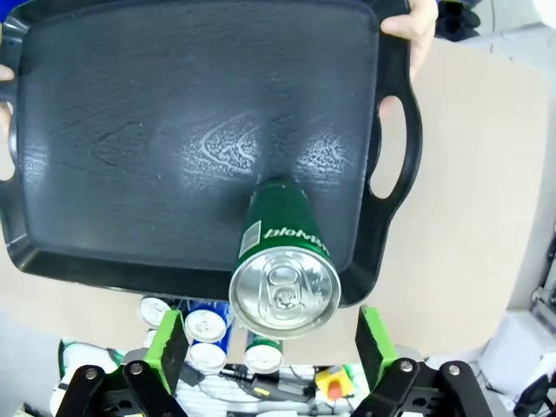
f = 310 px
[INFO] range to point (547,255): 59.3 inches
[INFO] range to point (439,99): 16.3 inches
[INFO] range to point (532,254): 59.0 inches
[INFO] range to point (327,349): 22.0 inches
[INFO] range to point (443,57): 15.5 inches
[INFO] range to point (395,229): 18.9 inches
